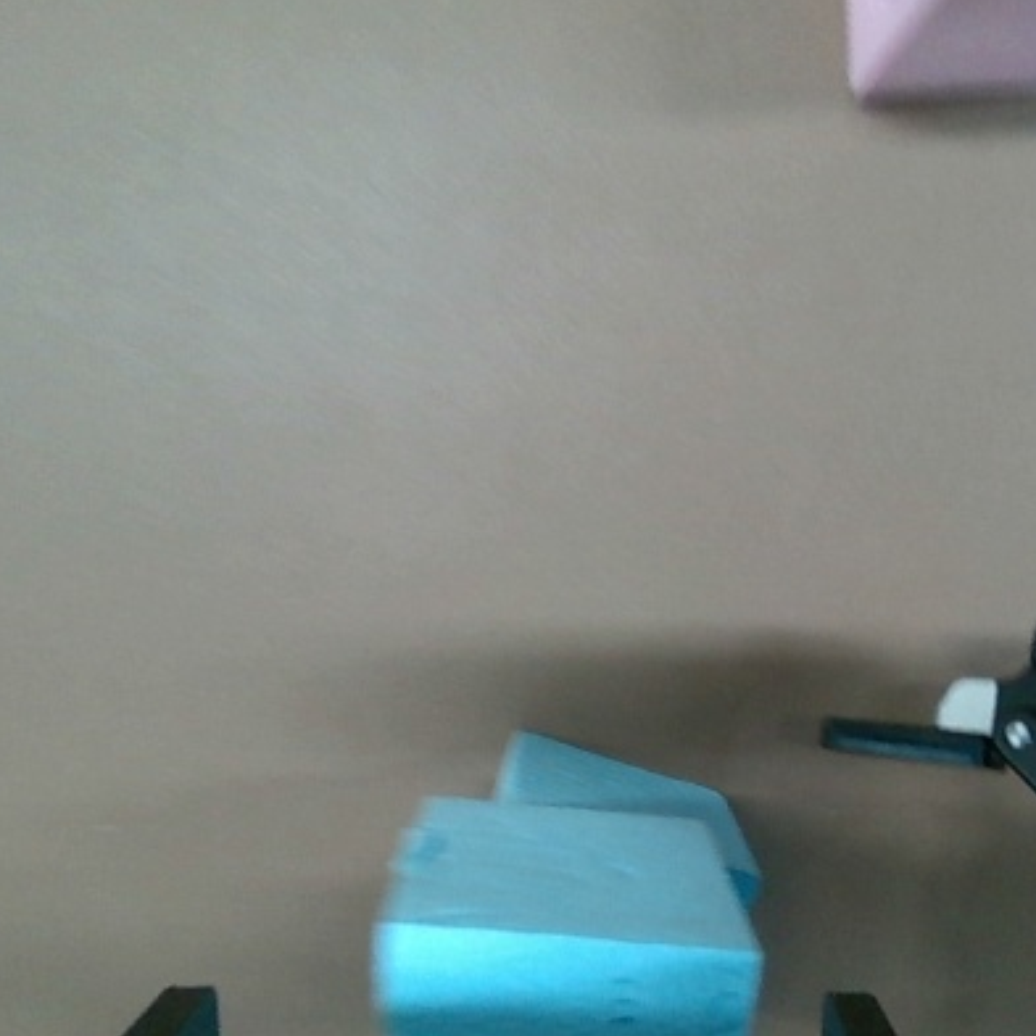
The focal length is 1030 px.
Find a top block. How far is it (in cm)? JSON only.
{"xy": [568, 1026], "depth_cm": 14.7}
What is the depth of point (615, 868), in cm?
17.2
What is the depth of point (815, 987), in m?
0.289
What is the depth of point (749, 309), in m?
0.256
